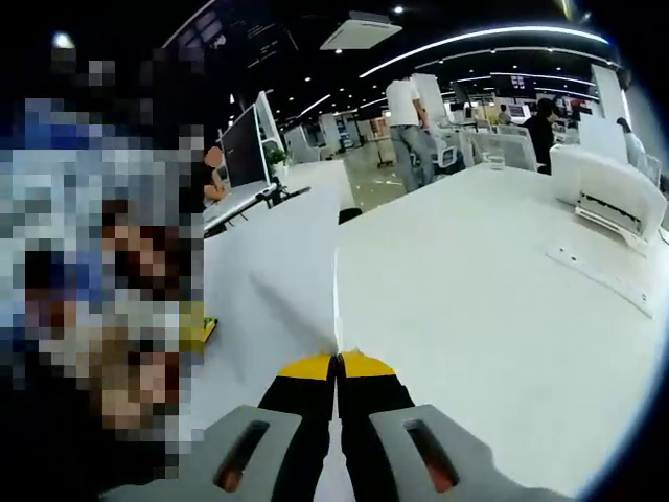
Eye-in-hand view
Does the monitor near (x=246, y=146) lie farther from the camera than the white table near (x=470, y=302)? Yes
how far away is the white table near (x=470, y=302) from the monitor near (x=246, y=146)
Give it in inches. About 26.2in
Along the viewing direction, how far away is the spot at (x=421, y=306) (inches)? About 10.4in
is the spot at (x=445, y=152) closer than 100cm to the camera No
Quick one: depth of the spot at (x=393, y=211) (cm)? About 55.4cm
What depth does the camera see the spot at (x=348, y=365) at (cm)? About 9.1cm
